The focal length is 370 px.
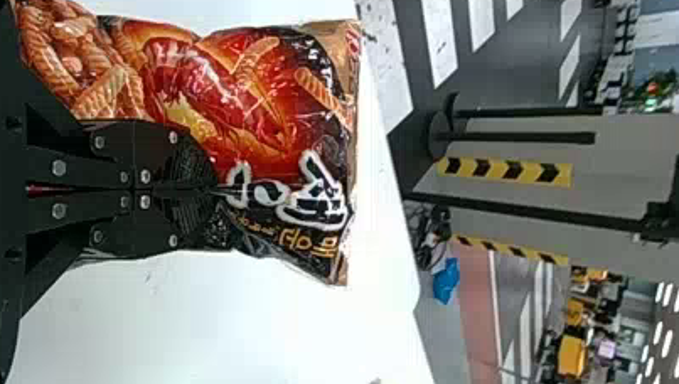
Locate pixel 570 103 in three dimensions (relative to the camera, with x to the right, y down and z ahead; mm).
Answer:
(4276, -1644, 6798)

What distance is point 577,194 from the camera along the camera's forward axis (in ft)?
6.853

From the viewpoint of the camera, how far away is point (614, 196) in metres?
1.980

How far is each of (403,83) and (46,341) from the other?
2048 millimetres

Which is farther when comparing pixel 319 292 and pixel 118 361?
pixel 319 292

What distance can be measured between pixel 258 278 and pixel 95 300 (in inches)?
6.35

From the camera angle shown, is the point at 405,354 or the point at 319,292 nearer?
the point at 319,292

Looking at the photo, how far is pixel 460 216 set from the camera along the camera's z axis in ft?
8.664

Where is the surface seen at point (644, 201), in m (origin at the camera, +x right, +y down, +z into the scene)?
(1.572, 0.048, 1.902)

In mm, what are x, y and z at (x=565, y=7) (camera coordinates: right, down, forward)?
(3401, -2788, 5504)

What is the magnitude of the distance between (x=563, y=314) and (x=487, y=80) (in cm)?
761.8

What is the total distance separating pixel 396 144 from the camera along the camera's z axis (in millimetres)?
2122

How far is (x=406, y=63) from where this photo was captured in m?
2.091

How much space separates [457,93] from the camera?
8.696 ft

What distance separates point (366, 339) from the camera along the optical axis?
0.603 m

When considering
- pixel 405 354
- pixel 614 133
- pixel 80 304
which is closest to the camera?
pixel 80 304

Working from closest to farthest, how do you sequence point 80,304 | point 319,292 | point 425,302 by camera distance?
point 80,304
point 319,292
point 425,302

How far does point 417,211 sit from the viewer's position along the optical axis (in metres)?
2.380

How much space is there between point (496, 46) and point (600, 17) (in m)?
8.232

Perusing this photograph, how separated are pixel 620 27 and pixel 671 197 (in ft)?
45.687

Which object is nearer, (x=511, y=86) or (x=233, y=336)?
(x=233, y=336)

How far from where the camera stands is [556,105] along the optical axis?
5764 mm

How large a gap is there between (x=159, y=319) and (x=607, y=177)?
7.562ft
